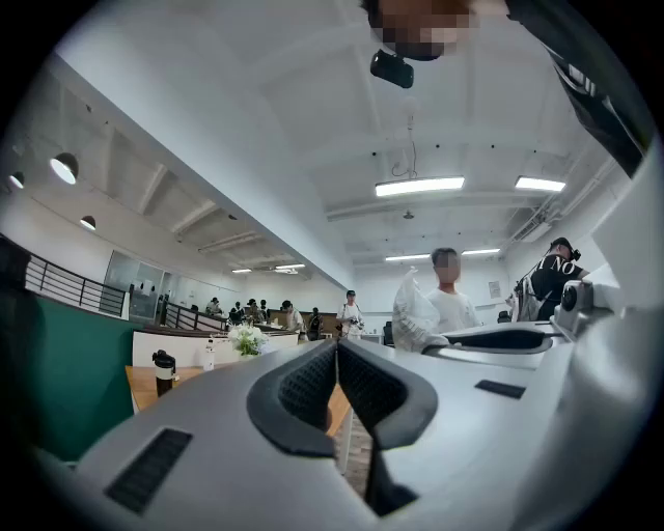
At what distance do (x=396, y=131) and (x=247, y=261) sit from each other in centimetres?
599.3

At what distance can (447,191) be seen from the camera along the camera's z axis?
2.415 metres

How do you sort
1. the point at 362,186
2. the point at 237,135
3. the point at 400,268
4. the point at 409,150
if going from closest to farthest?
the point at 237,135 < the point at 409,150 < the point at 362,186 < the point at 400,268

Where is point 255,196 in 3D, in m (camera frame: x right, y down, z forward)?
(-0.817, -0.722, 1.540)

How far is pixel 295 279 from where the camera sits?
19.251 ft

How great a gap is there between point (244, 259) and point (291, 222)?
4566 mm

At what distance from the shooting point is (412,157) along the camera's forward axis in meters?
2.098

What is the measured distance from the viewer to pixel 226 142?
1.135m

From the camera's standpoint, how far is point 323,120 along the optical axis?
1.772 metres

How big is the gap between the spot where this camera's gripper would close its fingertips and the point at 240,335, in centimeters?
55.1

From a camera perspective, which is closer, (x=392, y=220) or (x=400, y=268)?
(x=392, y=220)

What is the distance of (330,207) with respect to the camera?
3.432 m

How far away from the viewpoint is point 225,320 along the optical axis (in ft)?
8.519

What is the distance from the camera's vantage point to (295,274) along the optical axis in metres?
5.898

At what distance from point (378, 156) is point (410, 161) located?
55.7 centimetres

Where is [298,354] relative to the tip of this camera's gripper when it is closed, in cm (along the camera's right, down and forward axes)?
(-2.8, 0.2, -2.4)

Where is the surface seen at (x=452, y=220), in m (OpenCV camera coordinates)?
(2.918, -1.019, 3.150)

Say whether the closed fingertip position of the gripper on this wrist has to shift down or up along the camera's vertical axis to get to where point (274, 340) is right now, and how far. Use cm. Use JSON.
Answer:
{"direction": "down", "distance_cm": 78.7}

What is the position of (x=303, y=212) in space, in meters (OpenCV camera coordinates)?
(-0.460, -0.850, 2.536)

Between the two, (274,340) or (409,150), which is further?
(409,150)

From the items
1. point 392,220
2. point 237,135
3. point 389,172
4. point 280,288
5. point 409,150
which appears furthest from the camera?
point 280,288

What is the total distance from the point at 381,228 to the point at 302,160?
7.971ft

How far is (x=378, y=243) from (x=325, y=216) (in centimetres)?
188.0

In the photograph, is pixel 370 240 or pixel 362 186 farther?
pixel 370 240

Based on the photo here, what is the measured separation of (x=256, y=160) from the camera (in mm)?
1531

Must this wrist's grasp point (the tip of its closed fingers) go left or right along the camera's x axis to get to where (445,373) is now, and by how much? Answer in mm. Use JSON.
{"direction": "right", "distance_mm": 39}

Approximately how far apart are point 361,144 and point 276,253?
4.386 metres
